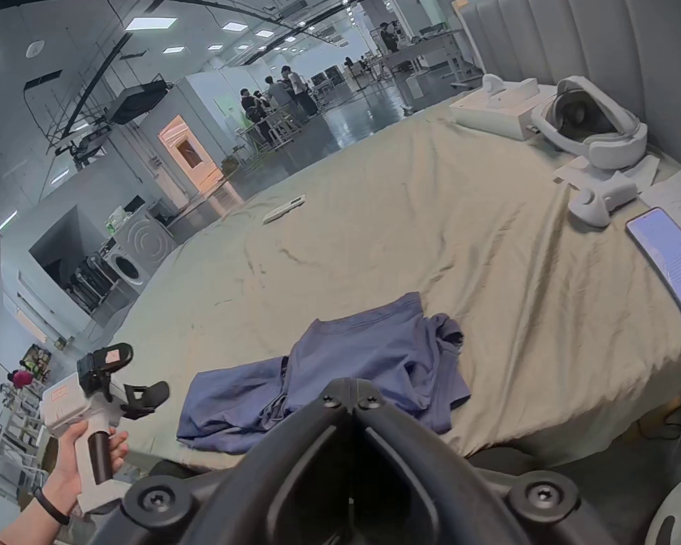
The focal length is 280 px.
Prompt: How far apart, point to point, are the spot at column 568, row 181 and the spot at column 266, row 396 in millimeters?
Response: About 574mm apart.

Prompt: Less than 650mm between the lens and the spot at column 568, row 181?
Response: yes

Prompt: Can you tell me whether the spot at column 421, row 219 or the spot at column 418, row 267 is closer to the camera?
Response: The spot at column 418, row 267 sits closer.

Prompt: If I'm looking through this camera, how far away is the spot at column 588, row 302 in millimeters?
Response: Maybe 229mm.

